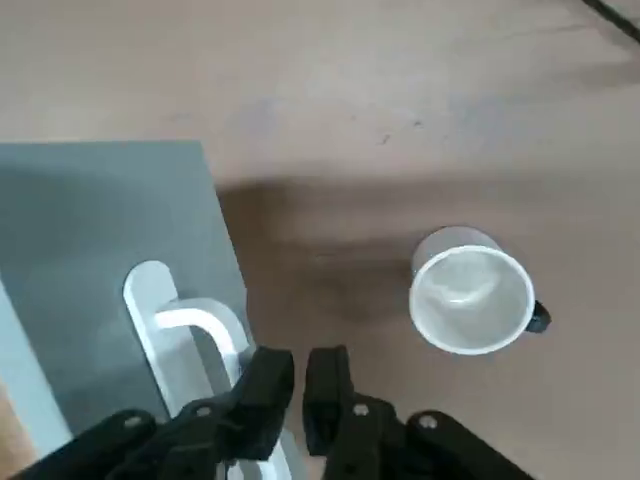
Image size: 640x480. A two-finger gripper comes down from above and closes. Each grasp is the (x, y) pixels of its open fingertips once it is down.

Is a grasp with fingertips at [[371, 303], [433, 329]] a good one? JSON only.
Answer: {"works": false, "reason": "finger_hits_object"}

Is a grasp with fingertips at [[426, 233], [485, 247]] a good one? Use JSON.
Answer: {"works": false, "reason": "finger_hits_object"}

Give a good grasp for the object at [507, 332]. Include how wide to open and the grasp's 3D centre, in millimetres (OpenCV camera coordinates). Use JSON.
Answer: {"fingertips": [[393, 245], [460, 268]], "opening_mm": 60, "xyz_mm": [89, 11, 331]}

